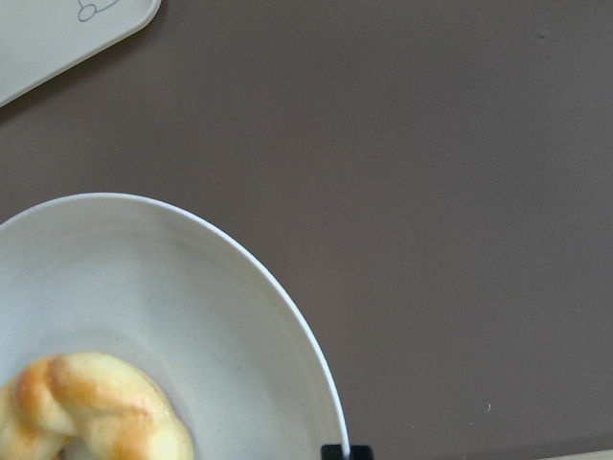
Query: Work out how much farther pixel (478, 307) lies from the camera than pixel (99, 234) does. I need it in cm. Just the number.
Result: 12.2
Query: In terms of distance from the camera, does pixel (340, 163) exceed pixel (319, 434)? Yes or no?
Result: yes
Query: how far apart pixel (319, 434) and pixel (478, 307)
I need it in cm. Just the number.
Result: 17.6
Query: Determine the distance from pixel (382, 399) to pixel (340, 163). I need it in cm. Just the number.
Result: 17.5
